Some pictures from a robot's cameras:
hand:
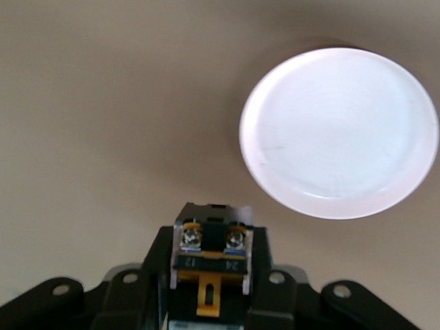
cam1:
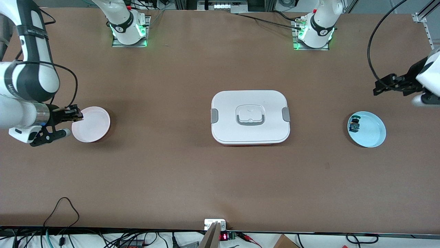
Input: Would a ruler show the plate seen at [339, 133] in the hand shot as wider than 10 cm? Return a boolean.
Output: true
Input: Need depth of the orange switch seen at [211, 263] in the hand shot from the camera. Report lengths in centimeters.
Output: 12.4 cm
